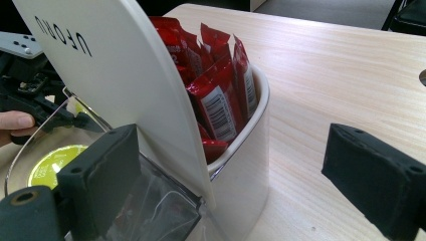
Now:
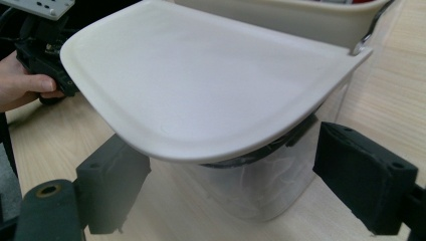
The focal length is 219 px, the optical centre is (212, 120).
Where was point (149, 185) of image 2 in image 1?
out of view
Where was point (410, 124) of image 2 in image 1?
[320, 192]
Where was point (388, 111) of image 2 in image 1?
[303, 179]
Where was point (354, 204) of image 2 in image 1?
on the gripper
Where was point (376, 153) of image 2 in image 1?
on the gripper
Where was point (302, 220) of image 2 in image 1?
out of view
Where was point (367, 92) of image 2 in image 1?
[287, 157]
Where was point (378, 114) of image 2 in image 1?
[294, 182]
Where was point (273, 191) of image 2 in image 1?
out of view
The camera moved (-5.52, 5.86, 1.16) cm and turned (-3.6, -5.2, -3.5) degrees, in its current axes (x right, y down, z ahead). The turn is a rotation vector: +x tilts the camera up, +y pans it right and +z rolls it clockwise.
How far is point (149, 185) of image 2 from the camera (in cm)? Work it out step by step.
Same point in image 1: out of view, so can't triangulate
Depth by eye ≈ 21.6 cm
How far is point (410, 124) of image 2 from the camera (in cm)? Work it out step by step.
Same point in image 1: (320, 192)
Lens distortion: small
Corrected for the turn = (320, 192) rotated by (3.6, 5.2, 3.5) degrees = (339, 187)
Disparity in x = 339 - 410 = -71 px
Pixels from centre = 339 - 212 = 127 px
Depth = (focal length * move right - pixels from centre * move ahead) / disparity = (219 * (-5.52) - 127 * 1.16) / (-71) = (-1208.88 - 147.32) / (-71) = -1356.2 / (-71) = 19.1 cm
